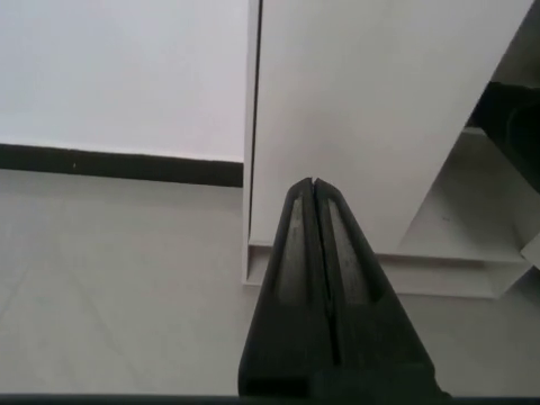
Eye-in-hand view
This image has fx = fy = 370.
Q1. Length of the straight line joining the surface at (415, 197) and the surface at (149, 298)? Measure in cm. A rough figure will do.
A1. ~52 cm

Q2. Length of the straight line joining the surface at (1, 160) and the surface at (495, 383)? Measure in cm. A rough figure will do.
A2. ~115 cm

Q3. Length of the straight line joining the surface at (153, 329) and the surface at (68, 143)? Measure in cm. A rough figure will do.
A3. ~47 cm

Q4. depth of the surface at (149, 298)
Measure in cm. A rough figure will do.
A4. Looks like 71 cm.

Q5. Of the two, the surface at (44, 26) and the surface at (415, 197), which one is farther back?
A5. The surface at (44, 26).

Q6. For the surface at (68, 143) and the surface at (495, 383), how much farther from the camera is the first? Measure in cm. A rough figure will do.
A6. That's about 18 cm.

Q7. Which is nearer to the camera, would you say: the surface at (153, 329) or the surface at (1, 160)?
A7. The surface at (153, 329) is nearer.

